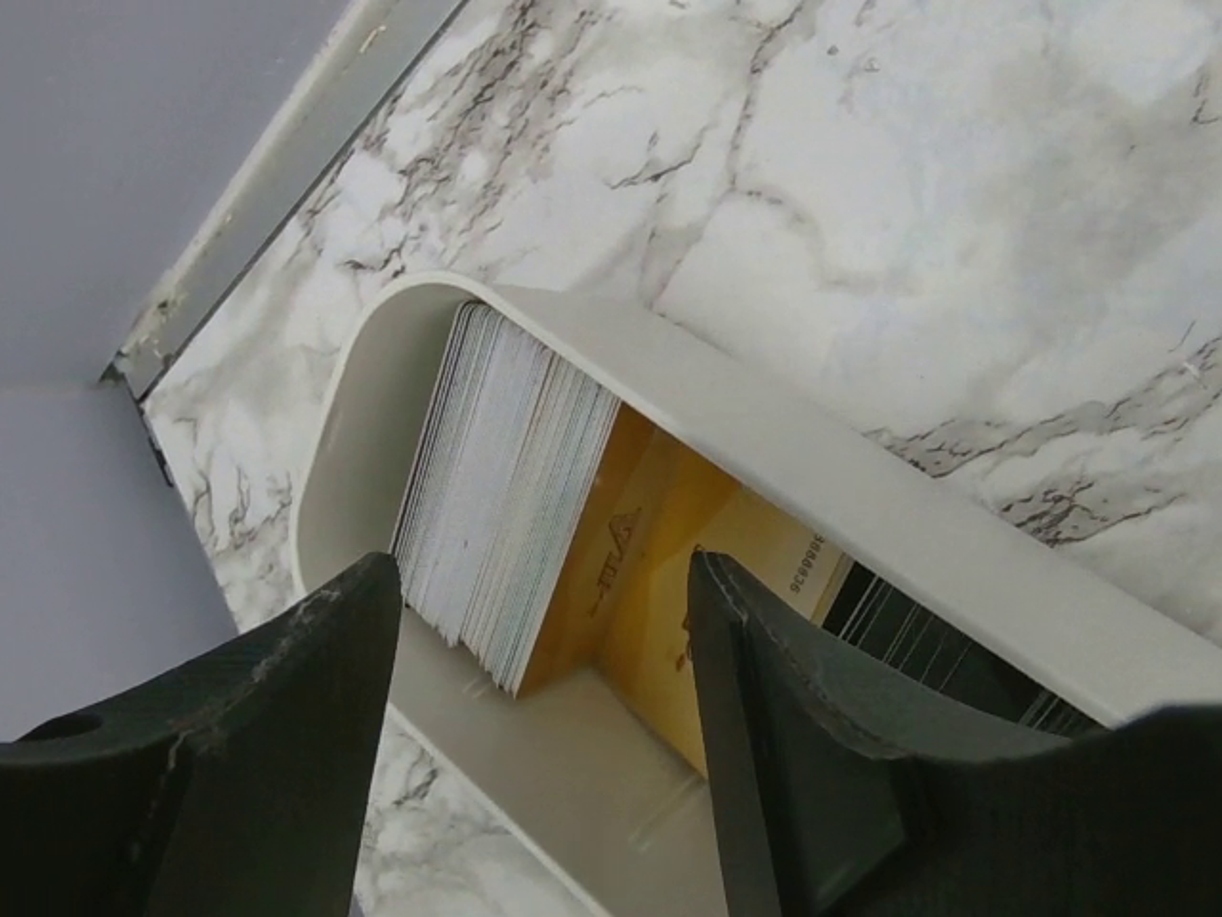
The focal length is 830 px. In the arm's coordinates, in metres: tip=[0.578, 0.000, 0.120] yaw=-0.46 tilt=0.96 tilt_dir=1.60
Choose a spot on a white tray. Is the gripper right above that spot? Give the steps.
White tray: pixel (600, 797)
Spot straight below the gripper: (715, 526)
Offset right in the picture ≈ -0.015 m
Offset up in the picture ≈ -0.063 m
Picture right, in the arm's axes = (cos(yaw), sin(yaw)) = (cos(-0.46), sin(-0.46)) = (0.896, -0.444)
Picture up, in the arm's axes = (-sin(yaw), cos(yaw)) = (0.444, 0.896)
Move = offset right * picture right + offset up * picture up = -0.015 * (0.896, -0.444) + (-0.063) * (0.444, 0.896) = (-0.041, -0.050) m
Goal = tip + move = (0.578, 0.000) + (-0.041, -0.050) = (0.537, -0.050) m
Distance to move = sqrt((-0.041)^2 + (-0.050)^2) = 0.065 m
Lined up (within 0.02 m)? 0.065 >= 0.02, so no
